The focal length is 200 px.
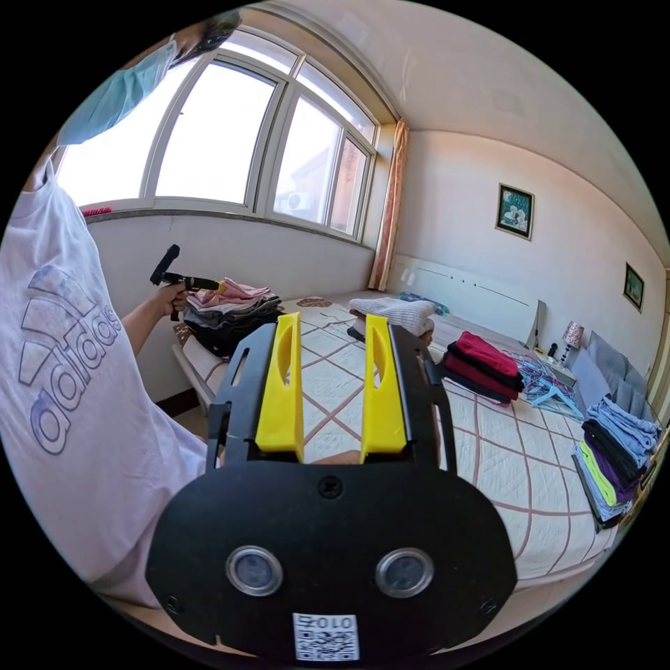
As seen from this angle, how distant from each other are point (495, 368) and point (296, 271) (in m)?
1.408

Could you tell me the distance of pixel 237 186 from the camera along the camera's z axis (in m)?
1.014

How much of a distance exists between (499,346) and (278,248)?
6.297 ft

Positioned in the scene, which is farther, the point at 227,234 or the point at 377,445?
the point at 227,234

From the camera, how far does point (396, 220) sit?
6.864 ft

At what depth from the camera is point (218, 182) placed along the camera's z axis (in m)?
0.901

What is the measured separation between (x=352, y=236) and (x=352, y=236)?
0.014 metres

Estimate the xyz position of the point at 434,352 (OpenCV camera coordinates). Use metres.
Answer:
(0.542, 0.053, 0.987)

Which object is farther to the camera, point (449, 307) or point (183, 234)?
point (449, 307)

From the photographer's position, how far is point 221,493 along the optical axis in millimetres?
40

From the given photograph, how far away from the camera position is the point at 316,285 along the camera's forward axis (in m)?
1.687

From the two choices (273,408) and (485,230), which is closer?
(273,408)

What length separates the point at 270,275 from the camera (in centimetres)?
126.8

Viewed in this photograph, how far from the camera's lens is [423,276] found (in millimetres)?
2365

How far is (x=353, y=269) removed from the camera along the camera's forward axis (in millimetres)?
2085

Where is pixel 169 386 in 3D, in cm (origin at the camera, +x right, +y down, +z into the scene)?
(-103.9, 28.1, 95.5)

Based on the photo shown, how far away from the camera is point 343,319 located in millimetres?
1214

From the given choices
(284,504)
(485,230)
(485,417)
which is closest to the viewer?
(284,504)

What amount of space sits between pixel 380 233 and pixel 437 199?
37.50 inches

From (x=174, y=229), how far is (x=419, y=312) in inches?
48.48

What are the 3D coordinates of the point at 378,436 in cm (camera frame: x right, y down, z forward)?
(1.5, 3.3, 6.3)

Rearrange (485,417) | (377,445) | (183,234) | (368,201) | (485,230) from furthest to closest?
(368,201) → (485,230) → (183,234) → (485,417) → (377,445)

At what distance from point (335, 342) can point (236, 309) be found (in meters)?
0.461
